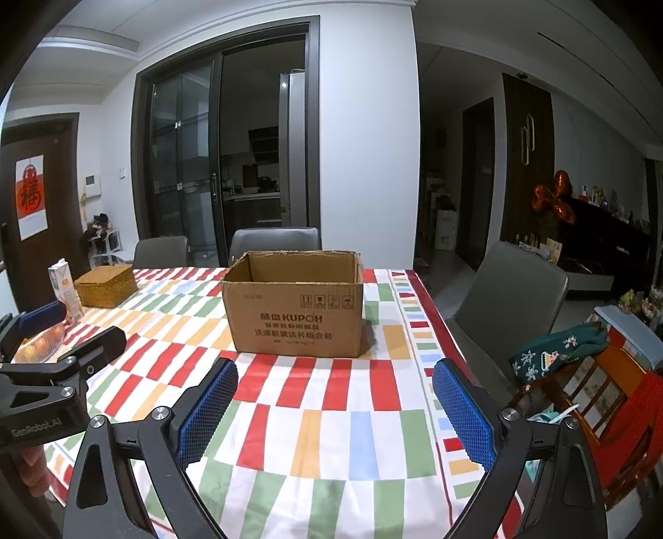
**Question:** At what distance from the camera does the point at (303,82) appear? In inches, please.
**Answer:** around 51.5 inches

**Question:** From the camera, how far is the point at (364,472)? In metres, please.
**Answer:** around 0.244 metres

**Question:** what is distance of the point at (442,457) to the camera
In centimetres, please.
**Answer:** around 25.0 centimetres

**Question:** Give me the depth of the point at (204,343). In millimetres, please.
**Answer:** around 467 millimetres

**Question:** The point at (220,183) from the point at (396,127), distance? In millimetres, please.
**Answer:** around 1228 millimetres

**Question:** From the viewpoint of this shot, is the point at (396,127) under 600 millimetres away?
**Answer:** no

